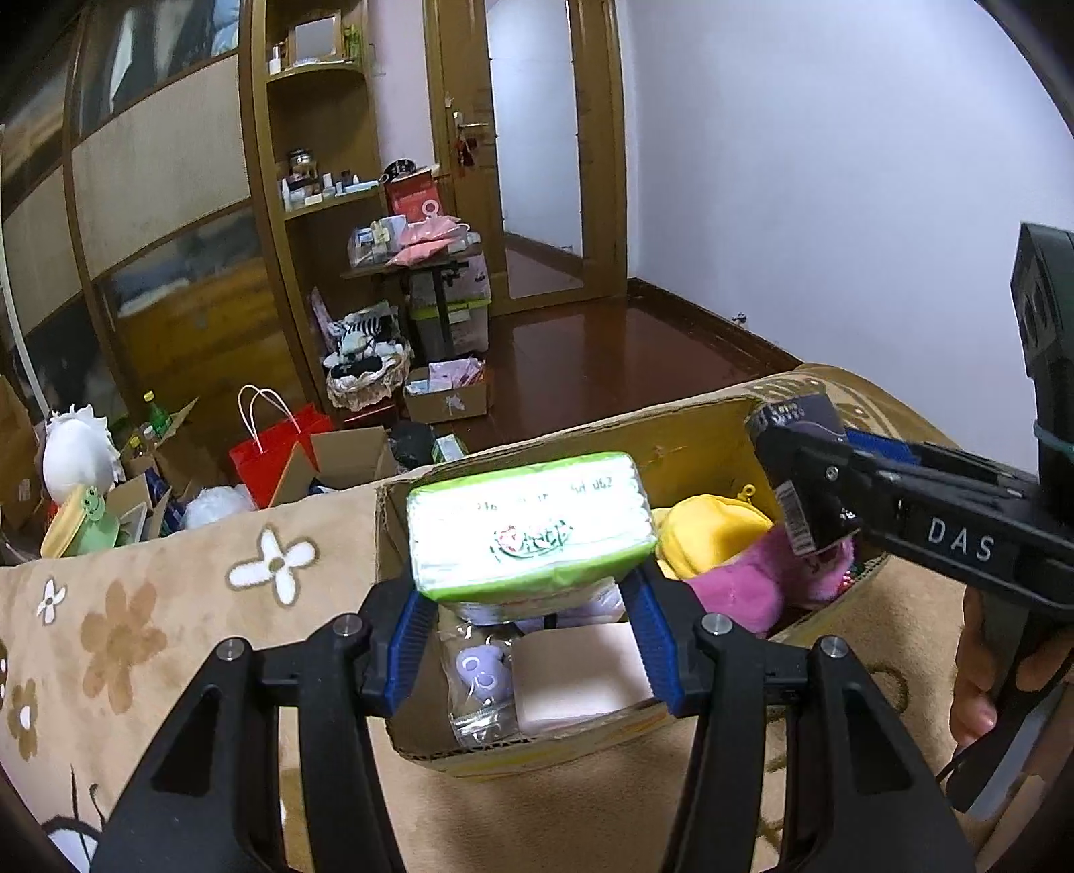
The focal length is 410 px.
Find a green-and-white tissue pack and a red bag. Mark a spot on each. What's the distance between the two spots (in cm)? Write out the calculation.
Green-and-white tissue pack: at (531, 531), depth ≈ 8.4 cm
Red bag: at (276, 450), depth ≈ 69.3 cm
Offset in the image plane ≈ 49.3 cm
Depth offset = 69.3 − 8.4 = 60.9 cm
Distance = √(offset in the image plane² + depth offset²) = √(49.3² + 60.9²) = 78.4 cm
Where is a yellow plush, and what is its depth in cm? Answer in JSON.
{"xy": [712, 531], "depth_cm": 23.0}
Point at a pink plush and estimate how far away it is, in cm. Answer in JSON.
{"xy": [759, 578], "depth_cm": 16.0}
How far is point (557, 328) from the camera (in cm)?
181.9
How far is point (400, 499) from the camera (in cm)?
21.4
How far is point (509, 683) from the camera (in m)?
0.201
